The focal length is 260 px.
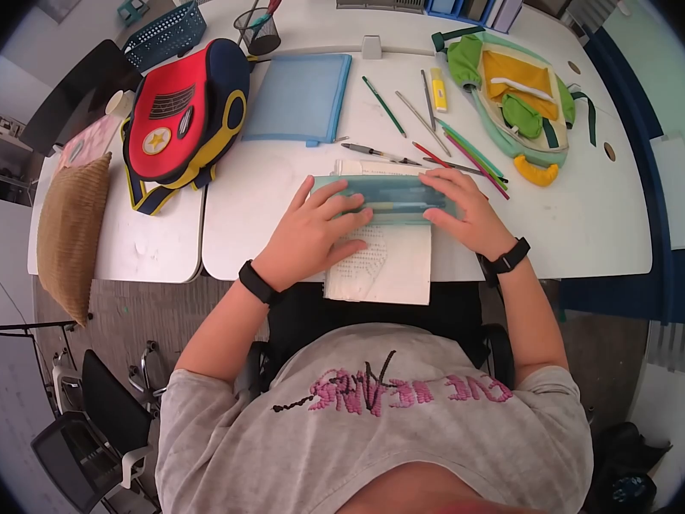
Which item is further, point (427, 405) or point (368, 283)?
point (368, 283)

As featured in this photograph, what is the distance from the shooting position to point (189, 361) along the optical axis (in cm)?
31.1

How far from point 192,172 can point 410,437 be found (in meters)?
0.513

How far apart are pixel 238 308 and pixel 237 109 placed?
35.0cm

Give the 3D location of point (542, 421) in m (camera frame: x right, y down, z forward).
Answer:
(0.216, 0.175, 0.179)

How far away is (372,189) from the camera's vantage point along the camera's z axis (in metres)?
0.369

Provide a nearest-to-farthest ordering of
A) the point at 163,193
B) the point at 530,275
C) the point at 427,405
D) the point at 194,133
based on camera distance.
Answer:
1. the point at 427,405
2. the point at 530,275
3. the point at 194,133
4. the point at 163,193

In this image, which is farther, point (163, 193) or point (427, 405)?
point (163, 193)

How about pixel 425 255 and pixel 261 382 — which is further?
pixel 261 382

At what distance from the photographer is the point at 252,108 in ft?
1.496

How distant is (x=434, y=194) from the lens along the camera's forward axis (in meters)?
0.362

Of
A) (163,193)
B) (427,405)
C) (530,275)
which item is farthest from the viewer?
(163,193)

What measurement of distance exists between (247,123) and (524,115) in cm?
56.2

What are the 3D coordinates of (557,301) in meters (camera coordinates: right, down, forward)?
(1.183, 0.237, 1.071)

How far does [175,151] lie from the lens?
1.198ft

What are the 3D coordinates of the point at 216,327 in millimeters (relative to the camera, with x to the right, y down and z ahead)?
(-169, 94, 316)

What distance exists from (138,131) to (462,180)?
23.33 inches

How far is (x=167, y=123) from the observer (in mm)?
375

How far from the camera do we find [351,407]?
255mm

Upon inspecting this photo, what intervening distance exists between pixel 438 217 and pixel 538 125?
358 mm

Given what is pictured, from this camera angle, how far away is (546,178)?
0.385 metres

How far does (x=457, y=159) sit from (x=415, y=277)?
23.7 centimetres

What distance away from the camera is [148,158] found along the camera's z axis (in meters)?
0.374
